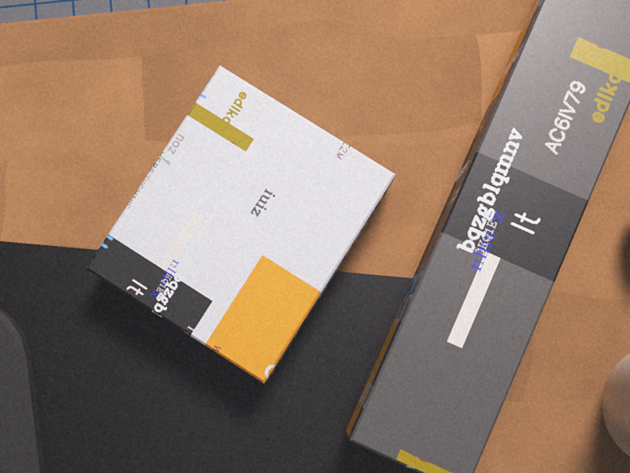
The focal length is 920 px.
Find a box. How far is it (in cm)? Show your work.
Location: (242, 224)
Edges: (175, 326), (307, 120)
Size in pixels = √((307 - 175)² + (326 - 120)²) = 245 px
True size ≈ 8.7 cm
Depth = focal length · true size / size in pixels = 920 · 8.7 / 245 = 32.7 cm
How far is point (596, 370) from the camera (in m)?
0.349
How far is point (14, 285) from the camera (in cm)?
35.1
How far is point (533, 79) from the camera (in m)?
0.320
